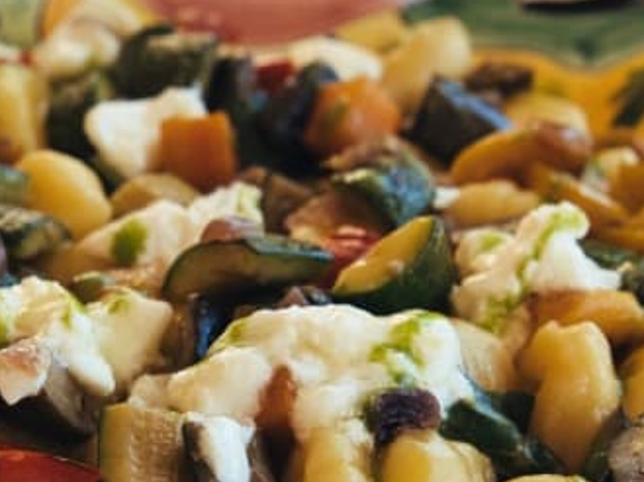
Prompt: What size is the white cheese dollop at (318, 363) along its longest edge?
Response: 4.8 centimetres end to end.

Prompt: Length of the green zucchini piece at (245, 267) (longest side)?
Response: Roughly 2.6 centimetres at its longest.

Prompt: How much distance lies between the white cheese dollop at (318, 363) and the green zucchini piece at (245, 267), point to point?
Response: The distance is about 2.7 centimetres.

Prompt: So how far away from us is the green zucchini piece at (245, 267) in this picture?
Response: Roughly 49.6 centimetres from the viewpoint.

